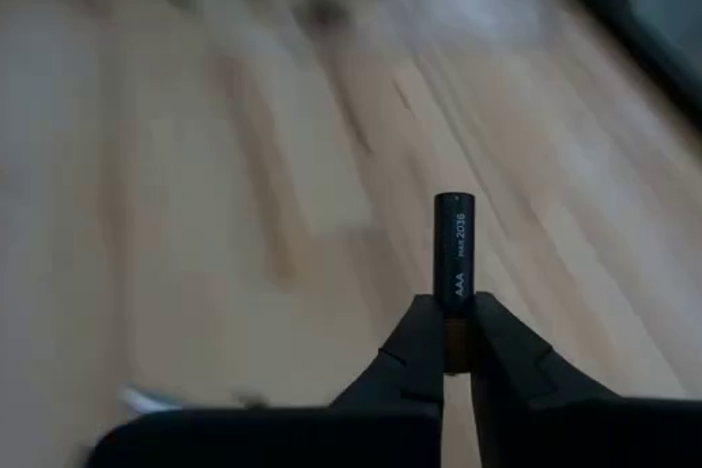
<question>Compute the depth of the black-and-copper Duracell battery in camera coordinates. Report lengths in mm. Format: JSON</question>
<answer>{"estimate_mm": 106}</answer>
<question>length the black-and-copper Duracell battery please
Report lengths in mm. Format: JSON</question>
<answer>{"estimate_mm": 41}</answer>
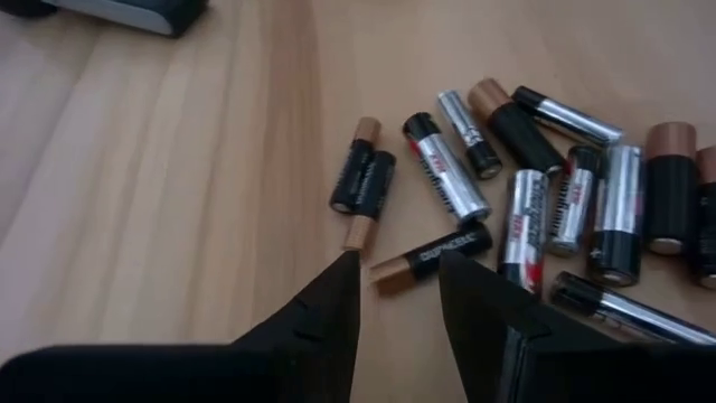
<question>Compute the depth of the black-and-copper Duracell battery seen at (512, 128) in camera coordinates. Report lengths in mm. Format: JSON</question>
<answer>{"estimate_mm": 138}</answer>
